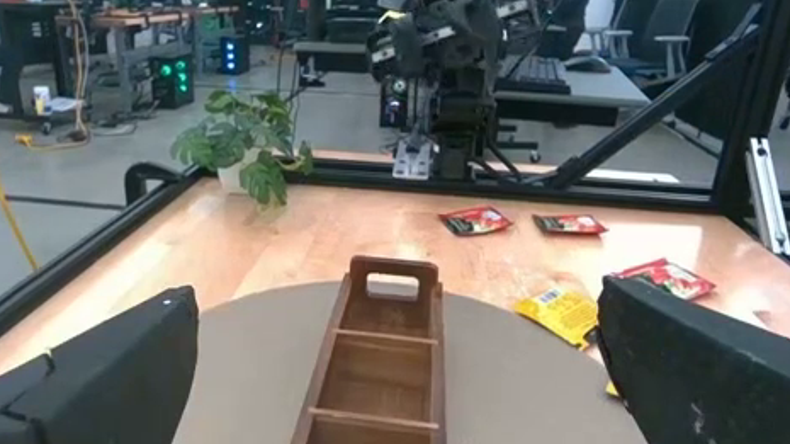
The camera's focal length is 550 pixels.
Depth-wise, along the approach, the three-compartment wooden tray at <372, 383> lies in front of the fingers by 21 cm.
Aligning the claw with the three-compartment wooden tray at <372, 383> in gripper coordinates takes 1 cm right and 19 cm down.
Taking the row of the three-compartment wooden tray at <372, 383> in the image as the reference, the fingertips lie above it.
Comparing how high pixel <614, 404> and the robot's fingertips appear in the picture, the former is lower.
